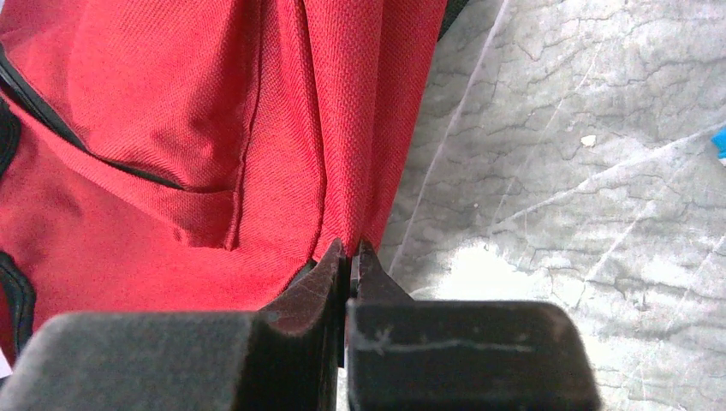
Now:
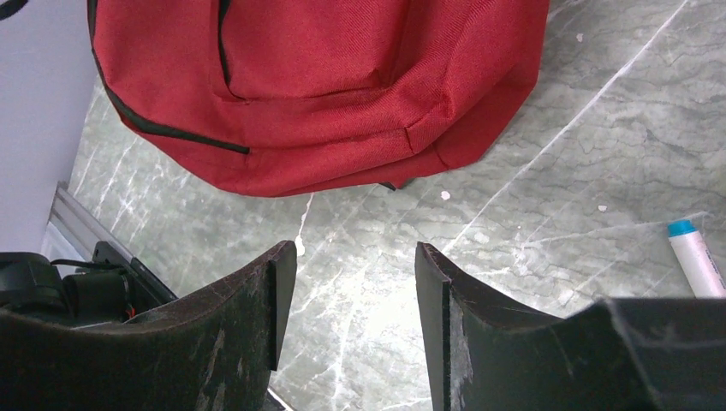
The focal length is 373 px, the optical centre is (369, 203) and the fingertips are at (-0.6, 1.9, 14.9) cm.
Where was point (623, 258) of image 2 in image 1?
[648, 212]
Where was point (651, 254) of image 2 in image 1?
[695, 195]
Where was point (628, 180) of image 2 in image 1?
[616, 81]
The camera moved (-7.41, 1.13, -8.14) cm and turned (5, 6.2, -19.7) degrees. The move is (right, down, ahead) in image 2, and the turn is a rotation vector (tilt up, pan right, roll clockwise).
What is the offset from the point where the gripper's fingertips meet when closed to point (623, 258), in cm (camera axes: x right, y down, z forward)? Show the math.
Match in image 1: (648, 212)
Lens distortion: small
With the camera's turn undone = (648, 212) rotated by (-5, -6.2, 19.7) degrees = (571, 325)
Shift in y = 325 - 258 = 67 px
Pixels from centre = 325 - 203 = 122 px
Depth = (focal length * move down - pixels from centre * move ahead) / shift = (373 * 1.13 - 122 * (-8.14)) / 67 = (421.49 - (-993.08)) / 67 = 1414.57 / 67 = 21.1 cm
Right of the camera ~ 14.6 cm
Down from the camera ~ 3.1 cm
From the fingertips = (right, down, depth) - fingertips = (14.6, 3.1, 21.1) - (-0.6, 1.9, 14.9) = (15.2, 1.2, 6.2) cm
Would the fingertips close on that exact spot? no
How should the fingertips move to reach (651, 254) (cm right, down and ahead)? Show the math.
Match in image 1: (695, 195)
Lens distortion: small
With the camera's turn undone = (695, 195) rotated by (-5, -6.2, 19.7) degrees = (614, 323)
Shift in y = 323 - 254 = 69 px
Pixels from centre = 323 - 203 = 120 px
Depth = (focal length * move down - pixels from centre * move ahead) / shift = (373 * 1.13 - 120 * (-8.14)) / 69 = (421.49 - (-976.8)) / 69 = 1398.29 / 69 = 20.3 cm
Right of the camera ~ 15.5 cm
Down from the camera ~ 2.8 cm
From the fingertips = (right, down, depth) - fingertips = (15.5, 2.8, 20.3) - (-0.6, 1.9, 14.9) = (16.1, 0.9, 5.4) cm
Would the fingertips close on that exact spot? no
